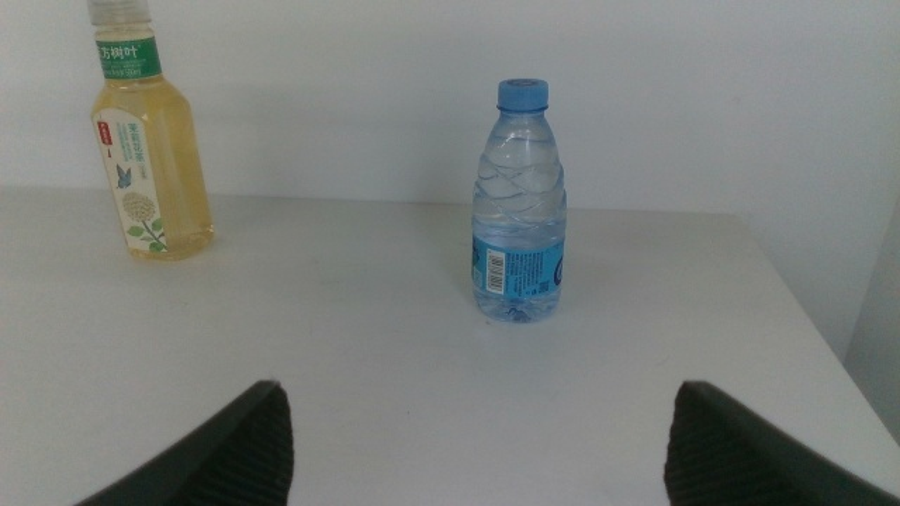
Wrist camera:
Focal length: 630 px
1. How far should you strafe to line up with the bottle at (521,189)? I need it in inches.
I'd say 1.5 in right.
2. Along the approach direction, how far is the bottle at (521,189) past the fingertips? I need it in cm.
Around 29.6 cm forward.
